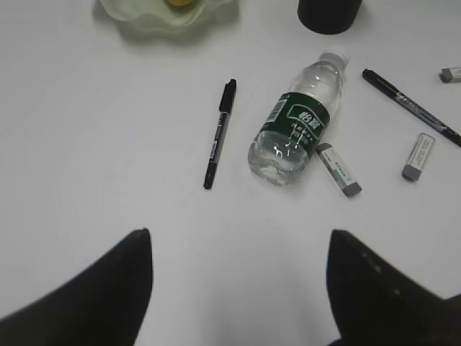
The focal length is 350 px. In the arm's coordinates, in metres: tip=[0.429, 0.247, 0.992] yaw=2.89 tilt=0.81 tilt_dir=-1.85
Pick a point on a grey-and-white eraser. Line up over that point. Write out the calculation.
Grey-and-white eraser: pixel (415, 163)
Going straight down, the gripper lands at: (227, 300)
Gap right in the image: about 0.195 m
Gap up in the image: about 0.135 m
Image right, in the arm's axes = (cos(yaw), sin(yaw)) = (cos(2.89), sin(2.89)) = (-0.969, 0.249)
Image up, in the arm's axes = (-sin(yaw), cos(yaw)) = (-0.249, -0.969)
Move = gap right * image right + gap up * image up = 0.195 * (-0.969, 0.249) + 0.135 * (-0.249, -0.969) = (-0.223, -0.082) m
New position = tip + move = (0.429, 0.247) + (-0.223, -0.082) = (0.206, 0.165) m
Distance to move = sqrt((-0.223)^2 + (-0.082)^2) = 0.238 m
Lined up to begin with (within 0.02 m)? 0.238 >= 0.02, so no
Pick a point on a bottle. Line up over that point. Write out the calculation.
Bottle: pixel (282, 148)
Going straight down, the gripper lands at: (227, 300)
Gap right in the image: about 0.050 m
Gap up in the image: about 0.132 m
Image right, in the arm's axes = (cos(yaw), sin(yaw)) = (cos(2.89), sin(2.89)) = (-0.969, 0.249)
Image up, in the arm's axes = (-sin(yaw), cos(yaw)) = (-0.249, -0.969)
Move = gap right * image right + gap up * image up = 0.050 * (-0.969, 0.249) + 0.132 * (-0.249, -0.969) = (-0.081, -0.115) m
New position = tip + move = (0.429, 0.247) + (-0.081, -0.115) = (0.348, 0.132) m
Distance to move = sqrt((-0.081)^2 + (-0.115)^2) = 0.141 m
Lined up to begin with (within 0.02 m)? 0.141 >= 0.02, so no
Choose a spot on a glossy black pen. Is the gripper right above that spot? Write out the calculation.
Glossy black pen: pixel (231, 86)
Going straight down, the gripper lands at: (227, 300)
Gap right in the image: about 0.002 m
Gap up in the image: about 0.233 m
Image right, in the arm's axes = (cos(yaw), sin(yaw)) = (cos(2.89), sin(2.89)) = (-0.969, 0.249)
Image up, in the arm's axes = (-sin(yaw), cos(yaw)) = (-0.249, -0.969)
Move = gap right * image right + gap up * image up = 0.002 * (-0.969, 0.249) + 0.233 * (-0.249, -0.969) = (-0.060, -0.225) m
New position = tip + move = (0.429, 0.247) + (-0.060, -0.225) = (0.369, 0.022) m
Distance to move = sqrt((-0.060)^2 + (-0.225)^2) = 0.233 m
Lined up (within 0.02 m)? 0.233 >= 0.02, so no
